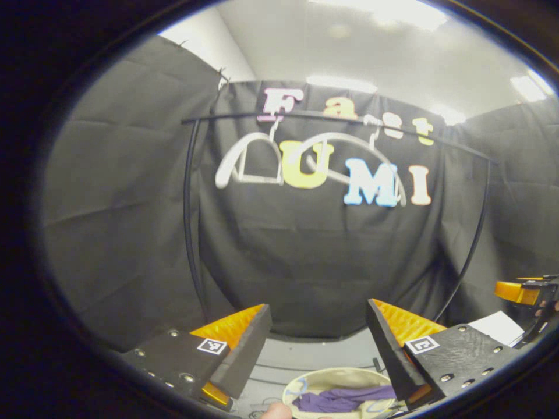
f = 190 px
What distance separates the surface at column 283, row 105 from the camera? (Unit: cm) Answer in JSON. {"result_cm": 109.3}
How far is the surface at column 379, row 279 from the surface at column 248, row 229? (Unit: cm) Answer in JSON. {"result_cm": 91.2}
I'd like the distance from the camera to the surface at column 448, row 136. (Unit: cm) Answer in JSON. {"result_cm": 91.7}
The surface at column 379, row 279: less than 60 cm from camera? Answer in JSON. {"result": false}
